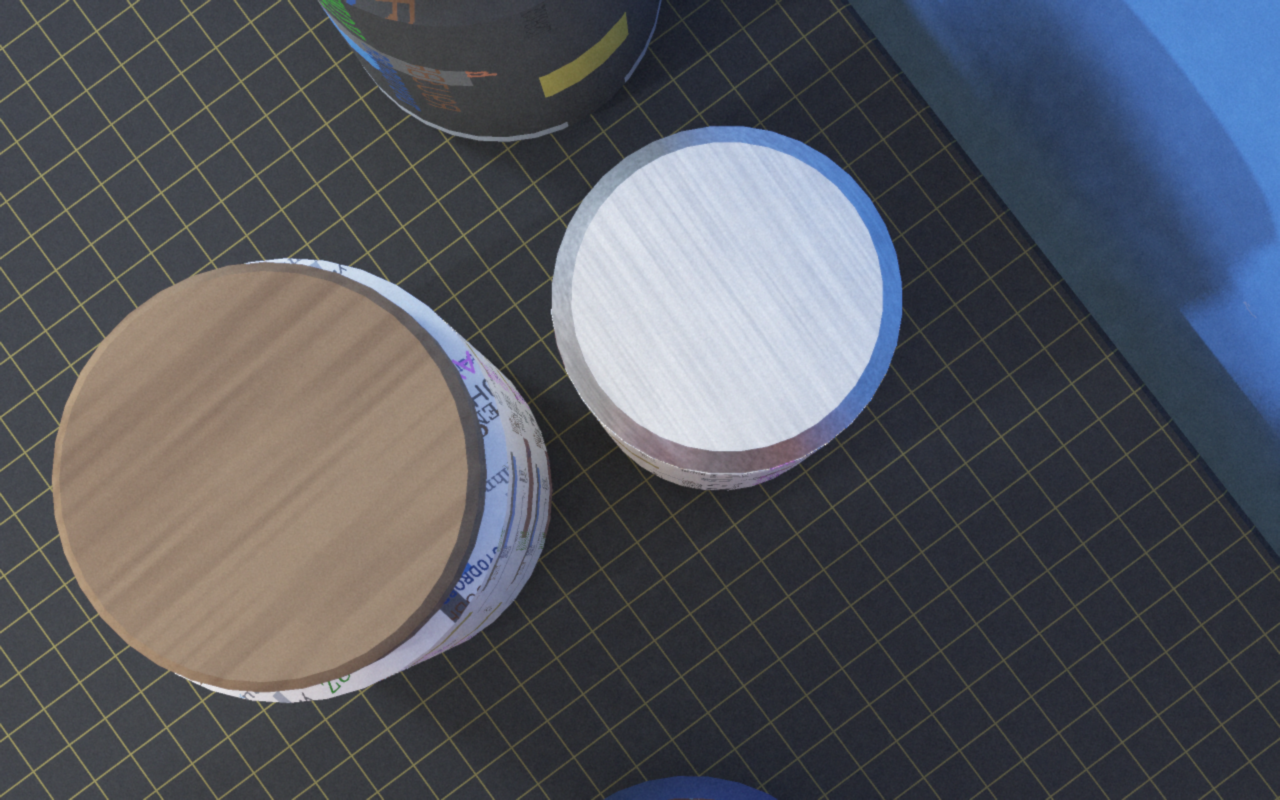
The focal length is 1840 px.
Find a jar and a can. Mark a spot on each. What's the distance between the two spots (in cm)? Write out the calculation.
Jar: at (296, 481), depth ≈ 32.8 cm
Can: at (726, 304), depth ≈ 34.2 cm
Gap in the image plane ≈ 8.4 cm
Depth gap = 34.2 − 32.8 = 1.4 cm
Straight-line distance = √(gap in the image plane² + depth gap²) = √(8.4² + 1.4²) = 8.5 cm
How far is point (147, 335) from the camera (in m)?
0.331
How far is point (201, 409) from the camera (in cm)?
33.0
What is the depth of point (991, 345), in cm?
46.3
